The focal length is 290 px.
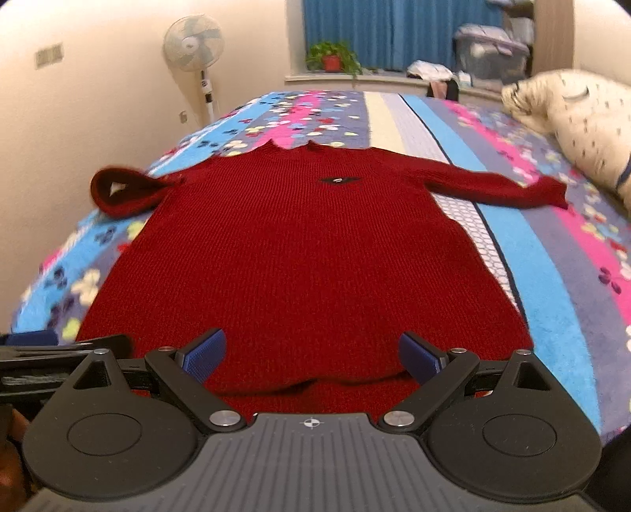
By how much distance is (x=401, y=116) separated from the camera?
99.6cm

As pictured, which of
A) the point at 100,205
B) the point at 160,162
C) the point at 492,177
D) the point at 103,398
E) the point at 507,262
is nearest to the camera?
the point at 103,398

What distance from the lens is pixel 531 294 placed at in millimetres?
311

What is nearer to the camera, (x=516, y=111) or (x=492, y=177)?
(x=492, y=177)

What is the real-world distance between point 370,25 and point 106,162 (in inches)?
91.46

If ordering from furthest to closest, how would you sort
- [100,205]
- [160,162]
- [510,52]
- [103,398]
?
1. [510,52]
2. [160,162]
3. [100,205]
4. [103,398]

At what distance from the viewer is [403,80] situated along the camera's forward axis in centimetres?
175.5

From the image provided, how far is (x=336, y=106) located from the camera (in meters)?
1.125

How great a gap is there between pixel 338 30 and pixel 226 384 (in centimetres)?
282.1

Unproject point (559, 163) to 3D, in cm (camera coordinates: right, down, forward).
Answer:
(87.1, -36.4, 74.2)

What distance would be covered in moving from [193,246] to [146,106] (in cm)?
174.4

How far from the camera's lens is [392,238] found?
38.3 centimetres

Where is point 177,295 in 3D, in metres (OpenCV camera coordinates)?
(-0.157, 0.035, 0.311)

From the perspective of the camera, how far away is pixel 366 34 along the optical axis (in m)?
1.982

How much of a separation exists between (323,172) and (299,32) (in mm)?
2239

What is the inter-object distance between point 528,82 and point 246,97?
1.911 metres

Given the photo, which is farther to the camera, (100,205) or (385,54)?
(385,54)

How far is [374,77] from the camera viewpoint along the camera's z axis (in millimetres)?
1800

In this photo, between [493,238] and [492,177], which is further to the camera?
[492,177]

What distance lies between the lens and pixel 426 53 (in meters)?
1.976

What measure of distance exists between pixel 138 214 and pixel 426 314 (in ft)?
1.718

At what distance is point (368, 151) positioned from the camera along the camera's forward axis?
0.628 meters

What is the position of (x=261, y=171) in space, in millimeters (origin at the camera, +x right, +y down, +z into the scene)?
(-106, -185, 563)
